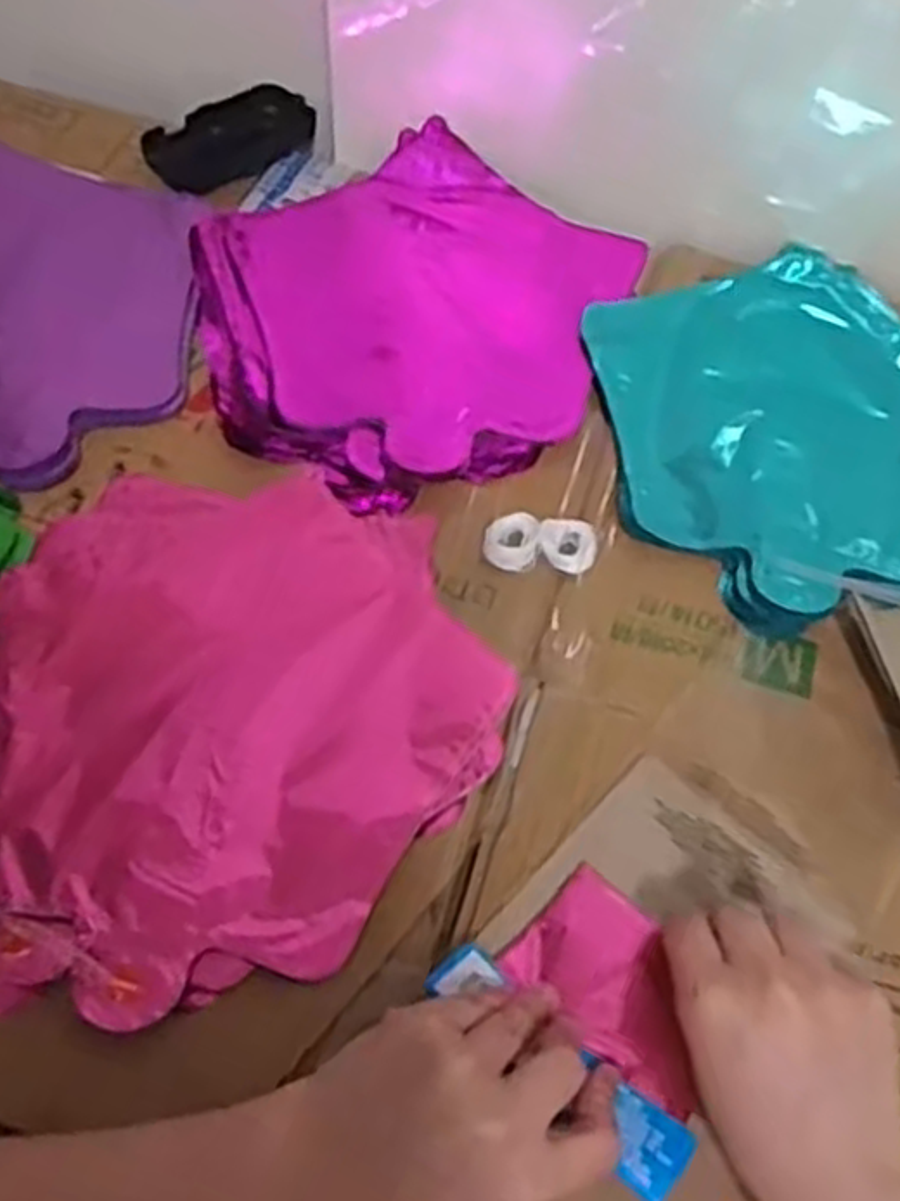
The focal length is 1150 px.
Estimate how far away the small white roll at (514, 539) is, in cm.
56.9
